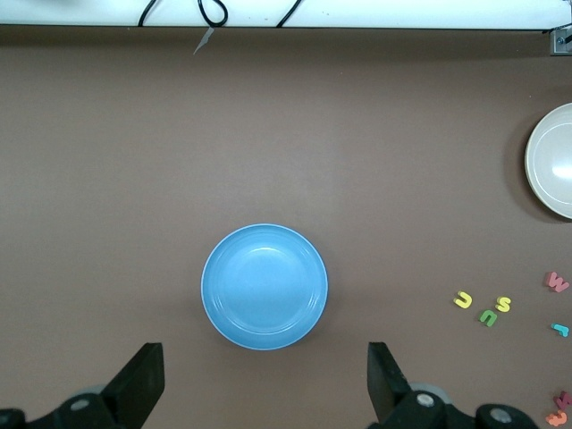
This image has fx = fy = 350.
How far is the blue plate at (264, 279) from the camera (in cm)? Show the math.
Actual span ≈ 19.8 cm
Edge pixels: (201, 287), (327, 287)
Span in pixels = 327 - 201 = 126 px
Distance from the camera = focal length * actual span / span in pixels = 350 * 19.8 / 126 = 55.0 cm
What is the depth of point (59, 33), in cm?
56.3
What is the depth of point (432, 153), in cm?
58.1
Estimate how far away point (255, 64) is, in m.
0.57
